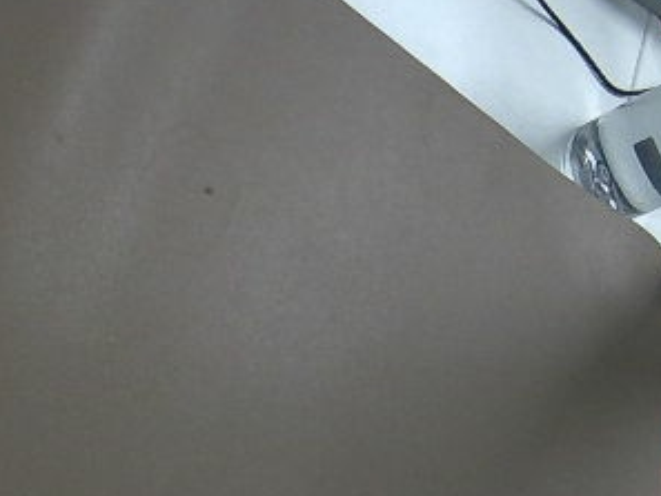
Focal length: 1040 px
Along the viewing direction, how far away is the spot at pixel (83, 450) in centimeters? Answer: Around 33.7cm
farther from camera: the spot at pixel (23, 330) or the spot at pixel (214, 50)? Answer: The spot at pixel (214, 50)
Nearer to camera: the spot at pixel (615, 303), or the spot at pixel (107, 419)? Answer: The spot at pixel (107, 419)
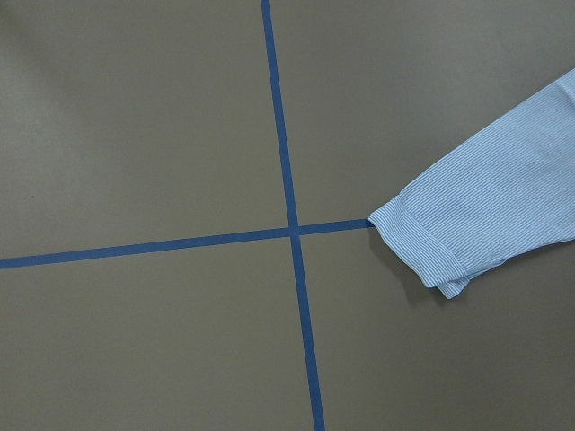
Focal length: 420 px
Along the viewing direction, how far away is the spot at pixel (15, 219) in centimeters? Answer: Around 43.0cm
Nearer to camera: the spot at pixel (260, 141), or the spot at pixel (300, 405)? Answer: The spot at pixel (300, 405)
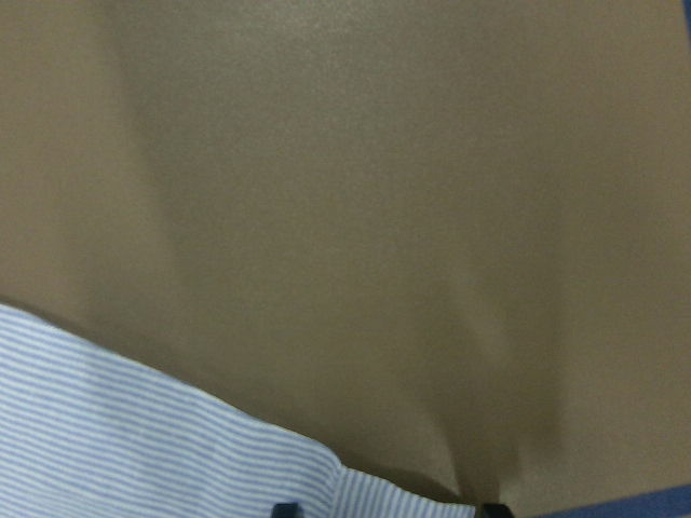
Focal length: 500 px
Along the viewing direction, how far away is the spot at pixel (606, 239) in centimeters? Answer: Around 14.6cm
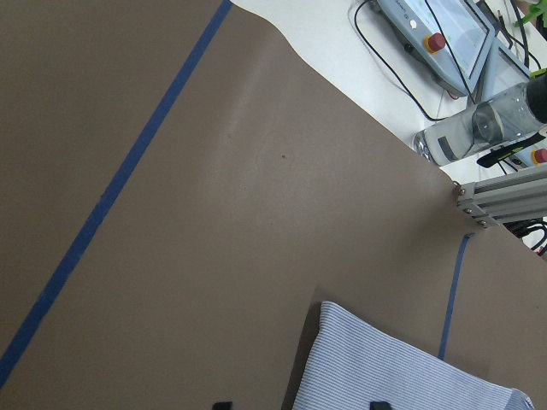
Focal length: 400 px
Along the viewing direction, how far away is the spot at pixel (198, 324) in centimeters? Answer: Around 32.4cm
